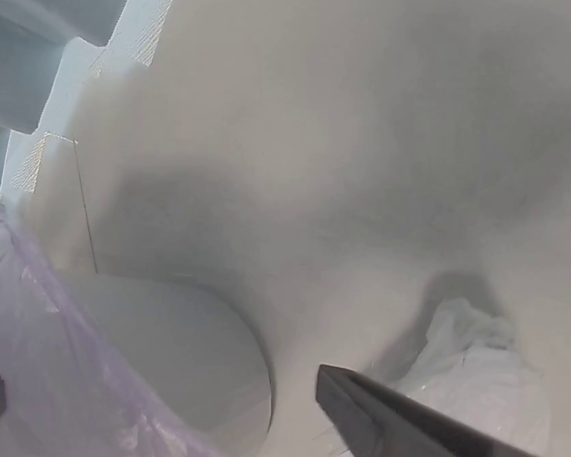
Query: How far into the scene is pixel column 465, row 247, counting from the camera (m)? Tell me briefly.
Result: The depth of pixel column 465, row 247 is 0.22 meters.
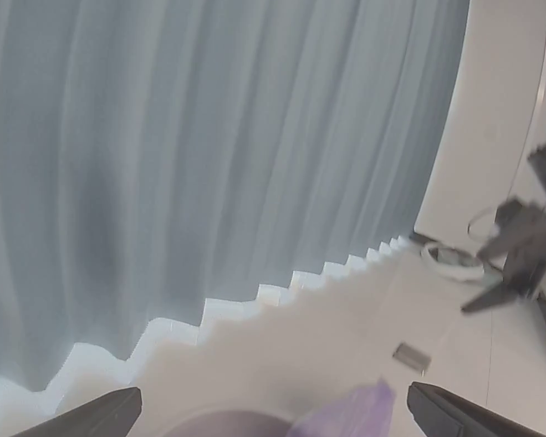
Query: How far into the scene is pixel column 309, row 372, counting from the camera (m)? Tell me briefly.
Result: The depth of pixel column 309, row 372 is 0.68 meters.
